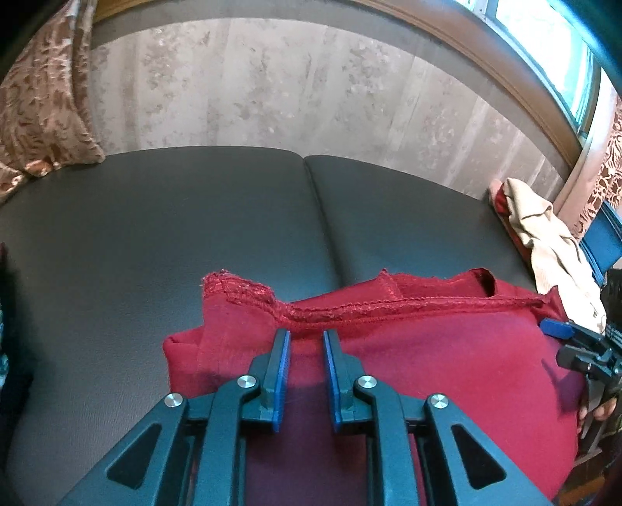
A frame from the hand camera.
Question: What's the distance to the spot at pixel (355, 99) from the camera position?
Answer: about 30.9 centimeters

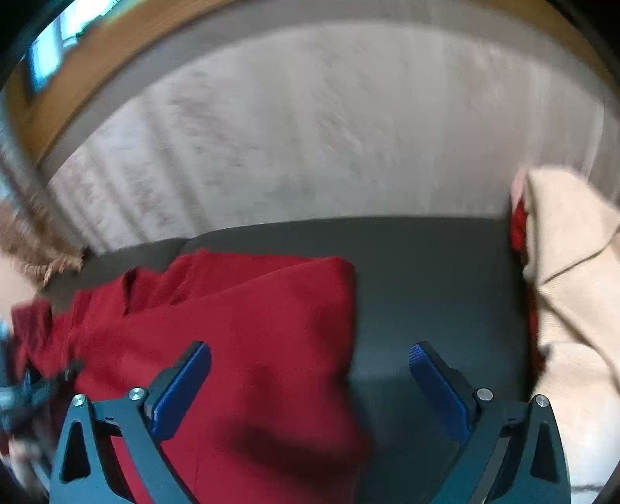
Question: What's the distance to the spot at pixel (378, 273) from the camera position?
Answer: about 23.1 centimeters

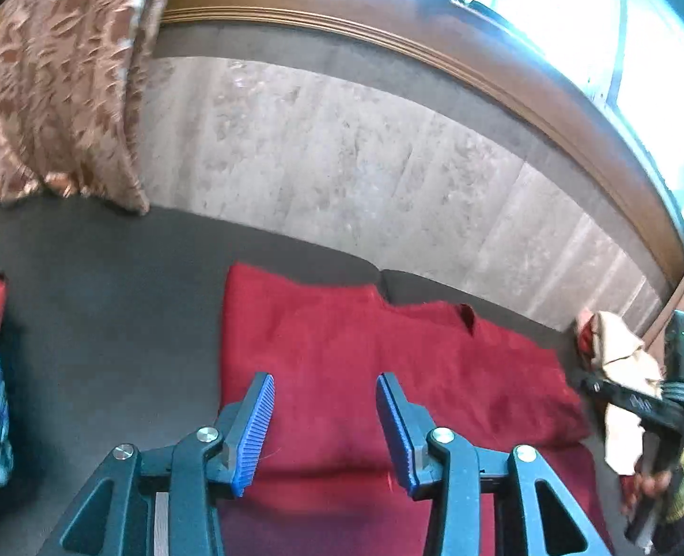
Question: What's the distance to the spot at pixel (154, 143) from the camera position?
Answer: about 34.5 centimeters

